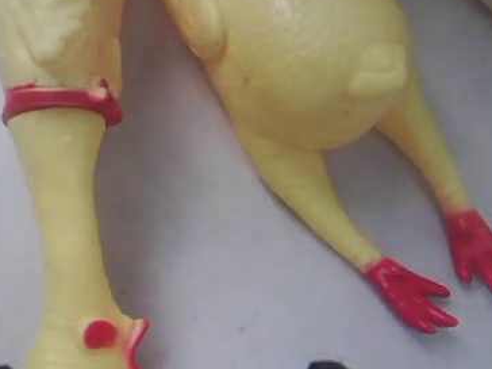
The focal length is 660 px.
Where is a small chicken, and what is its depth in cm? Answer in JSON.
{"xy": [298, 35], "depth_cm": 27.0}
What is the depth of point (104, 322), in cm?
27.6
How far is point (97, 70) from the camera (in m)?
0.281
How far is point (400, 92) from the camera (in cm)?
27.1
